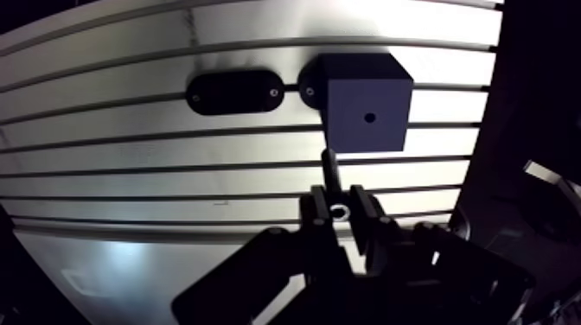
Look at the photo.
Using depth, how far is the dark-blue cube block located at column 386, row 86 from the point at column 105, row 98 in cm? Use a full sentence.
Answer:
The dark-blue cube block located at column 386, row 86 and the point at column 105, row 98 sit about 30.7 cm from each other.
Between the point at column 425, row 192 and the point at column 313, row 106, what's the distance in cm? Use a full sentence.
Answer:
The direct distance between the point at column 425, row 192 and the point at column 313, row 106 works out to 21.0 cm.
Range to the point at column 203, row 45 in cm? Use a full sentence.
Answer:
The point at column 203, row 45 sits 31.3 cm from the camera.
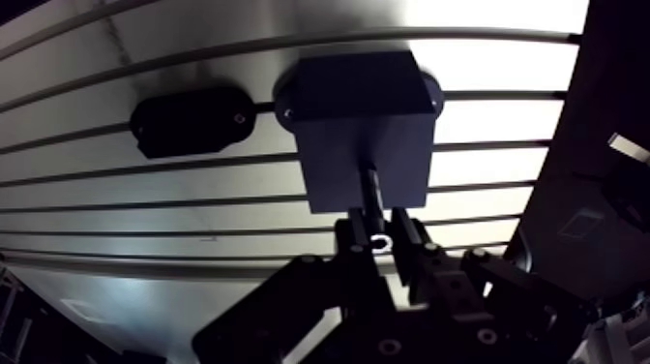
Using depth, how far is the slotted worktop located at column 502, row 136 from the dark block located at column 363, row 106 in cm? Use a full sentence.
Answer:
The slotted worktop located at column 502, row 136 and the dark block located at column 363, row 106 sit about 15.3 cm from each other.
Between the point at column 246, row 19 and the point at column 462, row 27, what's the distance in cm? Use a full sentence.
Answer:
The direct distance between the point at column 246, row 19 and the point at column 462, row 27 works out to 14.2 cm.
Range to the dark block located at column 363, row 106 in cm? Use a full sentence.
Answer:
The dark block located at column 363, row 106 sits 18.9 cm from the camera.
